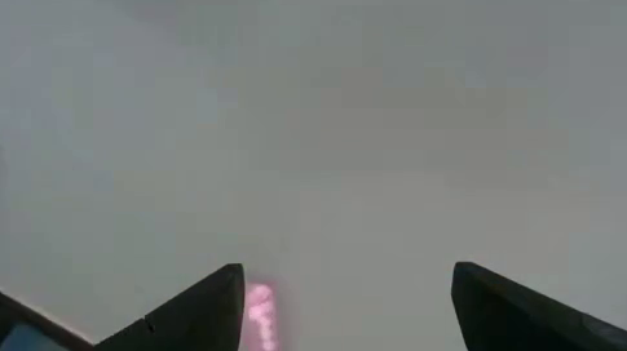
Q1. Give the end-effector-frame move to the pink bottle at pixel (261,340), all three parts. Answer in a sentence.
A1. Your fingertips get to the pink bottle at pixel (261,340) if you move the hand 0.044 m to the left, 0.100 m down and 0.110 m forward.

